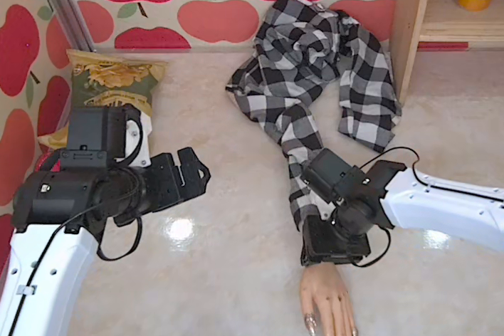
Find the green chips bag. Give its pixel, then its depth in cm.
(97, 80), 106.8 cm
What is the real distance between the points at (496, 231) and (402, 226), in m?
0.145
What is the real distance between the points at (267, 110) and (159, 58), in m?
0.329
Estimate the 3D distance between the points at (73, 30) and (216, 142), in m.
0.443
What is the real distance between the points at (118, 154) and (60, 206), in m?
0.109
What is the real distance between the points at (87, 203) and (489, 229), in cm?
39.7
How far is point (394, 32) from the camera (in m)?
1.199
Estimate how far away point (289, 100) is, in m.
1.077
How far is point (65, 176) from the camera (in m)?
0.509
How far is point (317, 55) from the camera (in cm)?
110.9
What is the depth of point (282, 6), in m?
1.158
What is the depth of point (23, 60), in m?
1.035
